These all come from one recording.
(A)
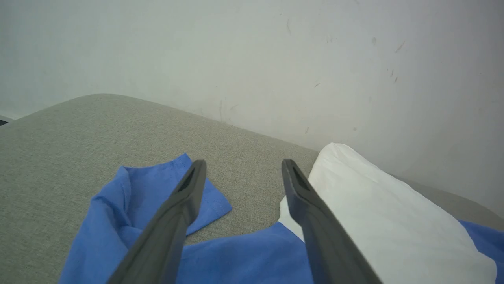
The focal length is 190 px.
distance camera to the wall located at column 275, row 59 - 50.0 cm
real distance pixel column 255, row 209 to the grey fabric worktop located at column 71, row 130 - 30.2 cm
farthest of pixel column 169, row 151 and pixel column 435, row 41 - Pixel column 435, row 41
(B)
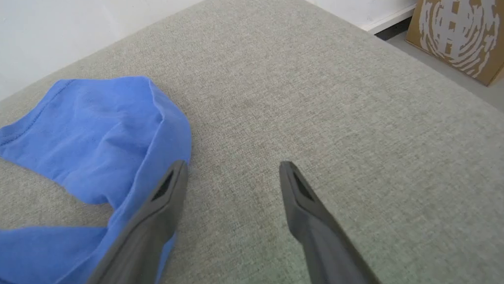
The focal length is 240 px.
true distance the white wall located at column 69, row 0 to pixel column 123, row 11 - 8.0 cm
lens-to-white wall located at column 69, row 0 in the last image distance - 33.9 cm
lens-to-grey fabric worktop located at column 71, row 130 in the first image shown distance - 29.2 cm
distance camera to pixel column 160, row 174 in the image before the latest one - 24.4 cm
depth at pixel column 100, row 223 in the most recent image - 13.5 cm
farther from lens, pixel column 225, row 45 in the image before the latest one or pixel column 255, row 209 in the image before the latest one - Pixel column 225, row 45 in the image before the latest one
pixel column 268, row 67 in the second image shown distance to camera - 20.3 cm
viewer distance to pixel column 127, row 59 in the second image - 25.2 cm
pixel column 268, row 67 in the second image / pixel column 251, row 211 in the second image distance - 12.3 cm
